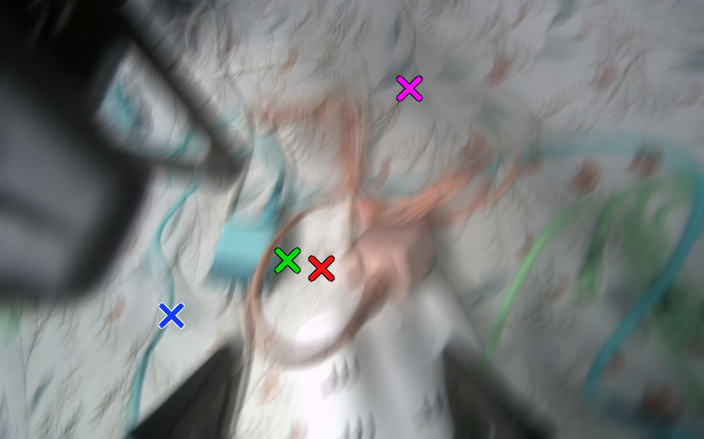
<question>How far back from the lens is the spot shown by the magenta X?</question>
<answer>Around 225 millimetres.</answer>
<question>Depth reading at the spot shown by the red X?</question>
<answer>I'd estimate 187 millimetres.</answer>
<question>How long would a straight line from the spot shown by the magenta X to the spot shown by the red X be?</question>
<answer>170 millimetres</answer>
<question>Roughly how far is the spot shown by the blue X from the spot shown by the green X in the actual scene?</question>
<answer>Just about 104 millimetres.</answer>
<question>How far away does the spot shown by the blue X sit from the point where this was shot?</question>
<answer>Its depth is about 198 millimetres.</answer>
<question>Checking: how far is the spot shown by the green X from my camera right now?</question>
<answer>194 millimetres or so.</answer>
